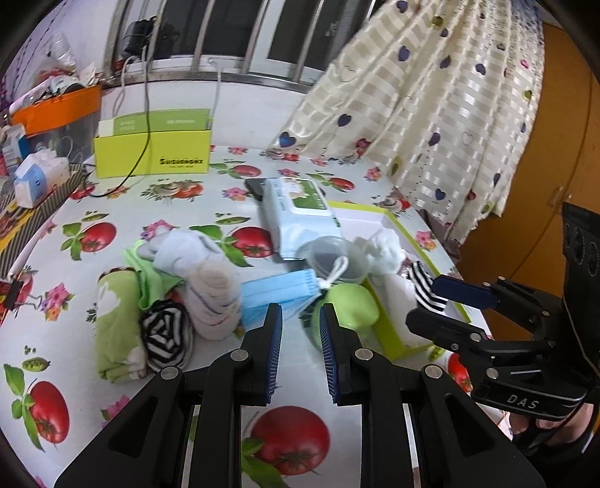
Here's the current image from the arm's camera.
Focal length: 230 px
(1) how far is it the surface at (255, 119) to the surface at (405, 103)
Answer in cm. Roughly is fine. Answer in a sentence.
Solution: Between the surface at (255, 119) and the surface at (405, 103), the distance is 43 centimeters.
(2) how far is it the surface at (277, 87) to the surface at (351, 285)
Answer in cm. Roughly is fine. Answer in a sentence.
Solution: Between the surface at (277, 87) and the surface at (351, 285), the distance is 57 centimeters.
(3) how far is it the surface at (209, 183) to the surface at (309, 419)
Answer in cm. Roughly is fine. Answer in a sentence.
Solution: Between the surface at (209, 183) and the surface at (309, 419), the distance is 42 centimeters.
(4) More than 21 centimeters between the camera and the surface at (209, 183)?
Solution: Yep.
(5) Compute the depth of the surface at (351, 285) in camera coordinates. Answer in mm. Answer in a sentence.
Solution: Looking through the camera, the surface at (351, 285) is about 216 millimeters away.
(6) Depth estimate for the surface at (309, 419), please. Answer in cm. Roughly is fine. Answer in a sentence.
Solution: The surface at (309, 419) appears at a camera distance of 16 centimeters.
